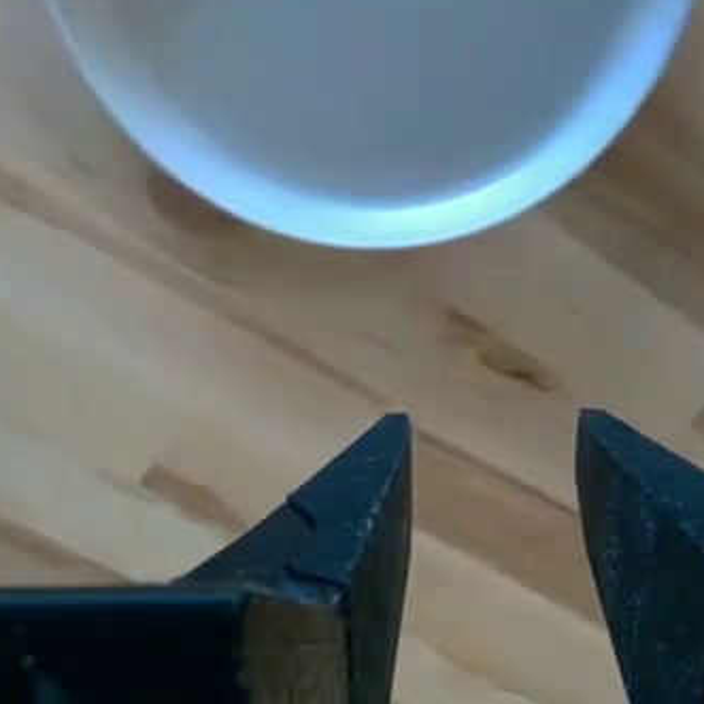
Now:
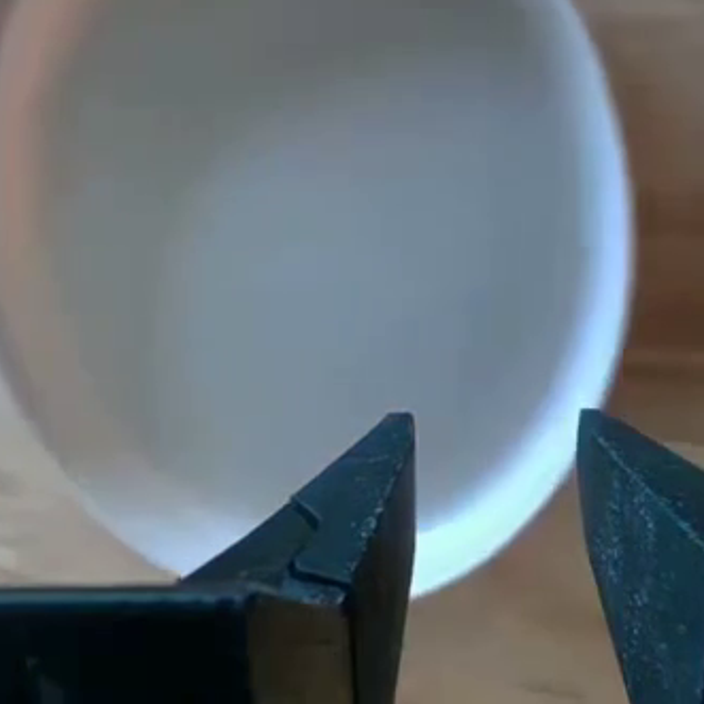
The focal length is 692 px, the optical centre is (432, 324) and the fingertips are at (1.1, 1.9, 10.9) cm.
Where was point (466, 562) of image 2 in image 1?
[390, 242]
